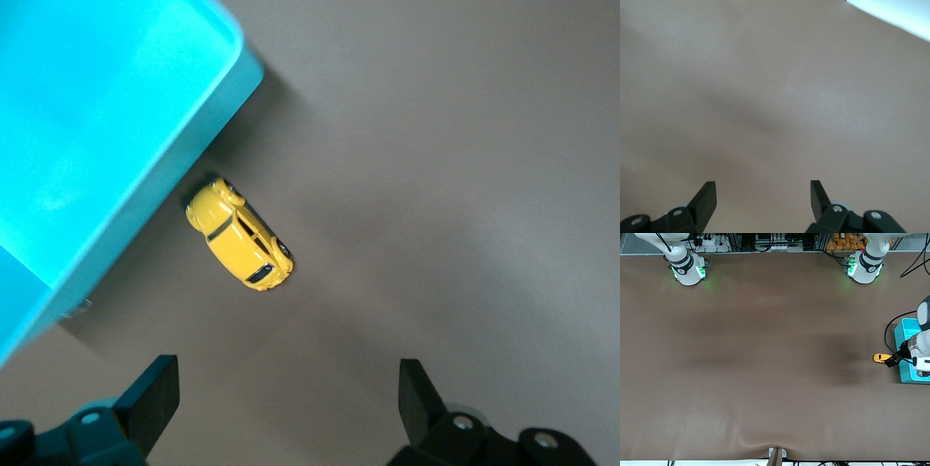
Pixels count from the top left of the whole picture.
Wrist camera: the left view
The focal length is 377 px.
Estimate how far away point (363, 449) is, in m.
0.388
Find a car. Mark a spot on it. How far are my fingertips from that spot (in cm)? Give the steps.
Where the fingertips would meet: at (289, 379), depth ≈ 16.4 cm
Car: at (240, 247), depth ≈ 31.1 cm
Forward = object depth − fingertip depth = 31.1 − 16.4 = 14.7 cm
Right of the fingertips ≈ -5.0 cm
Down from the fingertips ≈ -5.4 cm
Total distance = √(forward² + right² + down²) = √(14.7² + (-5.0)² + (-5.4)²) = 16.4 cm
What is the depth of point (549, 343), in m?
0.338
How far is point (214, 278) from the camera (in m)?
0.355
